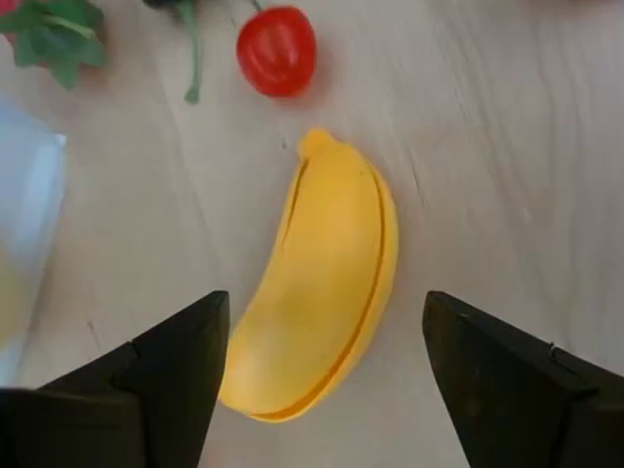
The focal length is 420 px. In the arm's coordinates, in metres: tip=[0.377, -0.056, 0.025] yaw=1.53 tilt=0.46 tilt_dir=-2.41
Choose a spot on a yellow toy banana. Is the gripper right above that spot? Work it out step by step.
Yellow toy banana: pixel (319, 312)
Spot straight below the gripper: (330, 312)
Gap right in the picture ≈ -0.002 m
Gap up in the picture ≈ 0.001 m
Picture right, in the arm's axes = (cos(yaw), sin(yaw)) = (cos(1.53), sin(1.53)) = (0.041, 0.999)
Picture up, in the arm's axes = (-sin(yaw), cos(yaw)) = (-0.999, 0.041)
Move = gap right × picture right + gap up × picture up = -0.002 × (0.041, 0.999) + 0.001 × (-0.999, 0.041) = (-0.001, -0.002) m
New position = tip + move = (0.377, -0.056) + (-0.001, -0.002) = (0.376, -0.058) m
Distance to move = √((-0.001)² + (-0.002)²) = 0.002 m
Lined up (within 0.02 m)? 0.002 < 0.02, so yes
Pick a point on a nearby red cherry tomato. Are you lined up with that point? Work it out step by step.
Nearby red cherry tomato: pixel (276, 48)
Spot straight below the gripper: (330, 312)
Gap right in the picture ≈ -0.017 m
Gap up in the picture ≈ 0.073 m
Picture right, in the arm's axes = (cos(yaw), sin(yaw)) = (cos(1.53), sin(1.53)) = (0.041, 0.999)
Picture up, in the arm's axes = (-sin(yaw), cos(yaw)) = (-0.999, 0.041)
Move = gap right × picture right + gap up × picture up = -0.017 × (0.041, 0.999) + 0.073 × (-0.999, 0.041) = (-0.074, -0.014) m
New position = tip + move = (0.377, -0.056) + (-0.074, -0.014) = (0.303, -0.070) m
Distance to move = √((-0.074)² + (-0.014)²) = 0.075 m
Lined up (within 0.02 m)? 0.075 ≥ 0.02, so no
